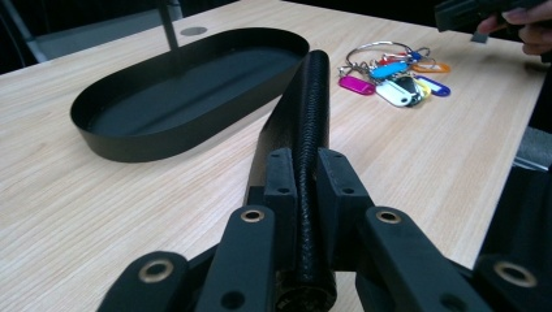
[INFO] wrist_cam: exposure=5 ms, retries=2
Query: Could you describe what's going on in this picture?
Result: A dark gripper reaches over a table with a light wood-grain top, with a long, textured object between its jaws. An oval tray sits to the left, and a bunch of keys with colourful tags lies further back. Part of someone's hand shows in the top right corner.
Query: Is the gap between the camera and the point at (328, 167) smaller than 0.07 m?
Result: No
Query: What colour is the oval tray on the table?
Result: Black
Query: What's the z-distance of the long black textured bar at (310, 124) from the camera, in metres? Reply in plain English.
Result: It's about 0.163 m away.
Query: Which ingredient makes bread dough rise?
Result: Yeast
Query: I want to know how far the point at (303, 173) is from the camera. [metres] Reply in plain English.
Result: The camera is 0.124 m from the point at (303, 173).
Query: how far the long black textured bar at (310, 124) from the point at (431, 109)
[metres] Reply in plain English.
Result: Around 0.206 m, point to point.
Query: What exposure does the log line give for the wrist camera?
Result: The log line gives an exposure of 5 ms.
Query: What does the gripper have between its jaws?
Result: A long black textured bar
